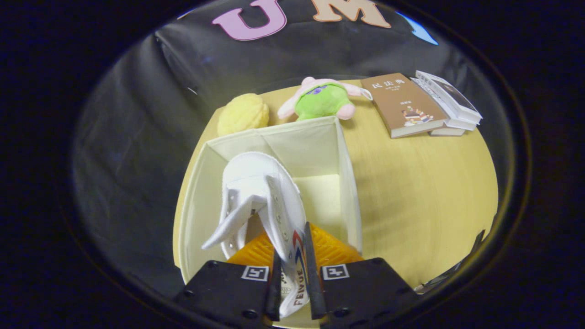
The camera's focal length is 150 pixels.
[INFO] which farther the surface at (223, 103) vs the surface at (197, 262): The surface at (223, 103).
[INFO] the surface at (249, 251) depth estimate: 9.2 cm.
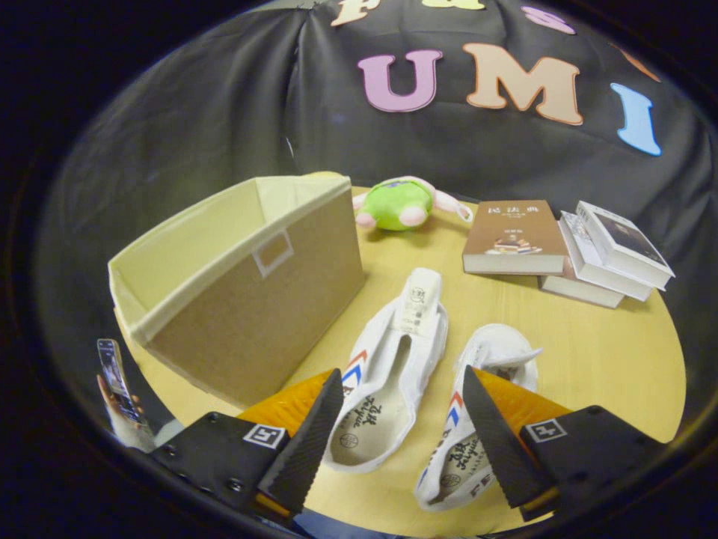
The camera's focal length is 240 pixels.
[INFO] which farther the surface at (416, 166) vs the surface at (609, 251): The surface at (416, 166).
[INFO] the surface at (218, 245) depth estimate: 31.2 cm.
